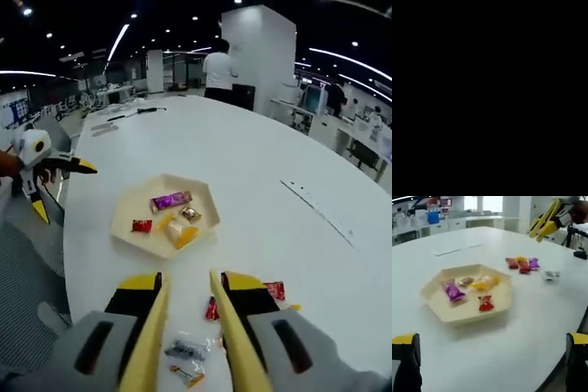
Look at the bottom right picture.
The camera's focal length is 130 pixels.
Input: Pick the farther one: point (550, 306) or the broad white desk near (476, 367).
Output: That would be point (550, 306).
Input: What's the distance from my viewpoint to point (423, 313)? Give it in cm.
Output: About 24.5 cm.
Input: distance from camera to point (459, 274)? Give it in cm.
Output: It's about 35.2 cm away.
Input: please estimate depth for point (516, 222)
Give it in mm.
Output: I'd say 3744 mm.
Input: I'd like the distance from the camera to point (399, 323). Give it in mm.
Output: Roughly 215 mm from the viewpoint.
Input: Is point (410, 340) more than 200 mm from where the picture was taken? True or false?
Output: False.
